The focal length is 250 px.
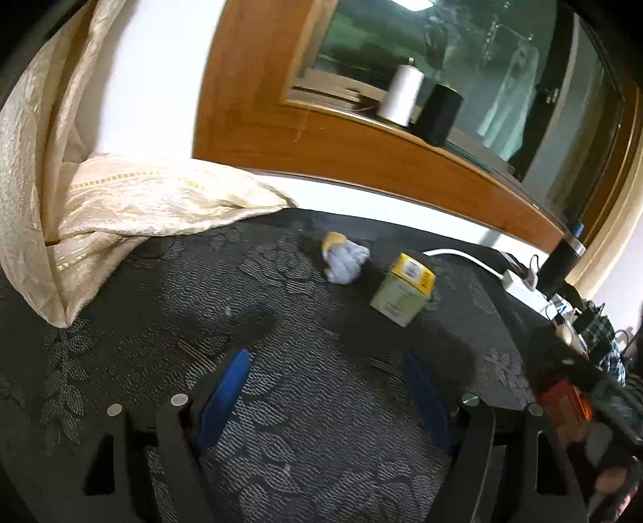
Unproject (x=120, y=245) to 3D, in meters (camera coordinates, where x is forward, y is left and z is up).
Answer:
(0.191, 0.214, 0.040)

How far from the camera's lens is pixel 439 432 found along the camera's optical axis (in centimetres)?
6.8

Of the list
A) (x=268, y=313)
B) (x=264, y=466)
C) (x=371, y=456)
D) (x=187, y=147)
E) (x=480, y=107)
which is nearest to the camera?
(x=264, y=466)

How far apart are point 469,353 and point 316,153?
0.331m

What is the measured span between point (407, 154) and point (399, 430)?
0.372m

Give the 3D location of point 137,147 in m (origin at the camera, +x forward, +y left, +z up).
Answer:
(0.237, 0.268, 0.193)

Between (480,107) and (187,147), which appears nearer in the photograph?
(187,147)

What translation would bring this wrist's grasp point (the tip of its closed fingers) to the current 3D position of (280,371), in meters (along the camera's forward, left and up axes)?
(0.050, 0.034, -0.033)

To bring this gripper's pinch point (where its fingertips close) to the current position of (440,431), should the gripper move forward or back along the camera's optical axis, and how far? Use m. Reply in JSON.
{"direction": "back", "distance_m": 0.063}

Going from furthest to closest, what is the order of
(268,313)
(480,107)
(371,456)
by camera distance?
(480,107) → (268,313) → (371,456)

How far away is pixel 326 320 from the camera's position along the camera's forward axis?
0.754 ft

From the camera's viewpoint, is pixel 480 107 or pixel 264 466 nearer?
pixel 264 466

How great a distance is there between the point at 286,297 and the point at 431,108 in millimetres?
357

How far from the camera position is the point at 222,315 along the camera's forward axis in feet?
0.654

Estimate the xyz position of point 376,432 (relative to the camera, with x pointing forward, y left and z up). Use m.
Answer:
(0.163, -0.040, -0.115)

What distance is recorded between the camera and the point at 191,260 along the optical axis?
22.9cm

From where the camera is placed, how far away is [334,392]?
0.181 m

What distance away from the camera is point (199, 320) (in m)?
0.188

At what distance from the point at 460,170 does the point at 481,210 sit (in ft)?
0.457

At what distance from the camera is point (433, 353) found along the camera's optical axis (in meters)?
0.236

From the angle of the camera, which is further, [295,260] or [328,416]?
[295,260]

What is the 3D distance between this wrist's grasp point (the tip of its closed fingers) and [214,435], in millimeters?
76

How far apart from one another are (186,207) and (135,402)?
0.697 ft

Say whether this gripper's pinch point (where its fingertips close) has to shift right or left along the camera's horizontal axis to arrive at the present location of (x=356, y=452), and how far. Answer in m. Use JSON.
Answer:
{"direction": "right", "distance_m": 0.023}

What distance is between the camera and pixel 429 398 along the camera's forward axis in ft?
0.265

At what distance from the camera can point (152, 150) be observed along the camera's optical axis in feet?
0.815

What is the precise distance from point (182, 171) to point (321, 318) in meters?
0.233
